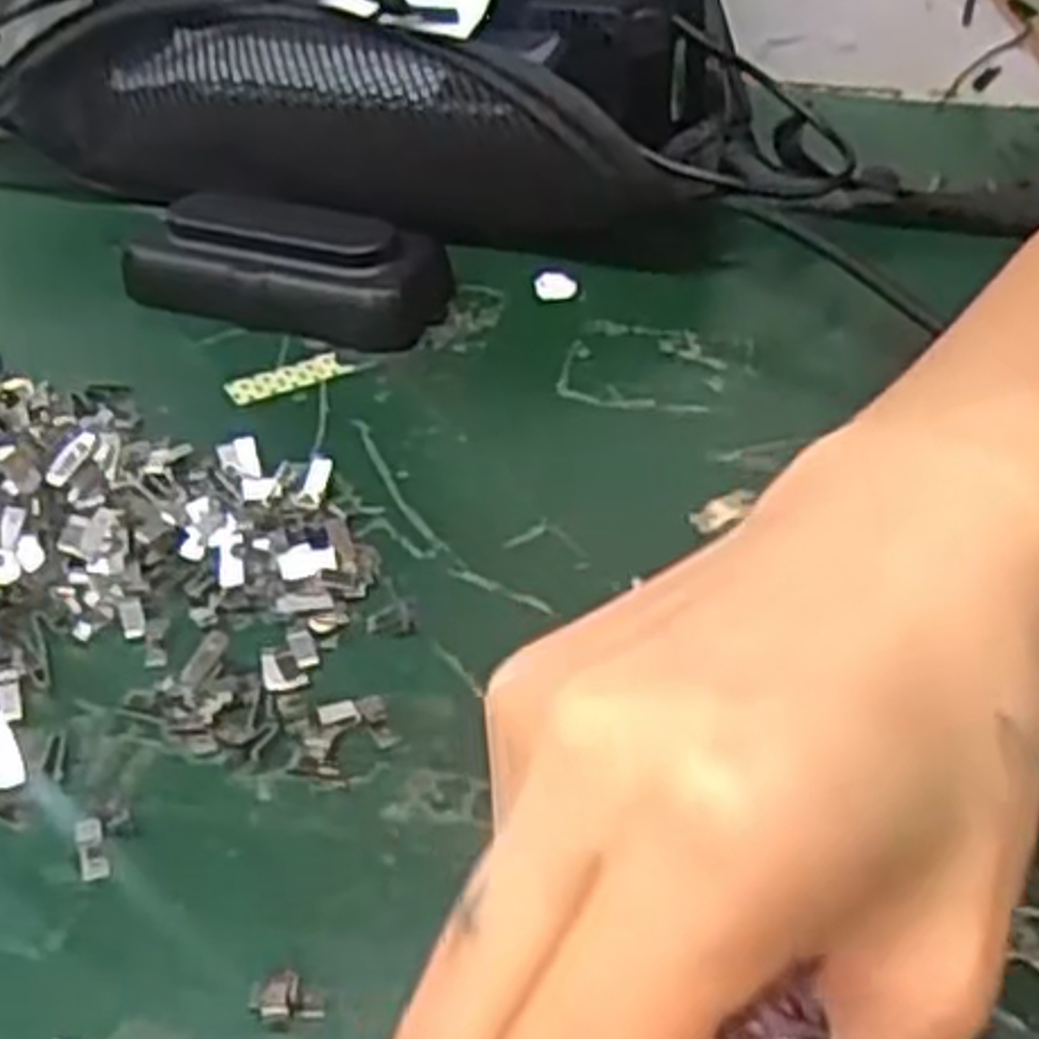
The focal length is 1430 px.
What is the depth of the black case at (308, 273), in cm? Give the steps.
Edges: (131, 243), (447, 315)
Actual span: about 10.7 cm
Span in pixels = sqrt((447 - 131)^2 + (315 - 243)^2) = 324 px
Distance = focal length * actual span / span in pixels = 1430 * 10.7 / 324 = 47.2 cm
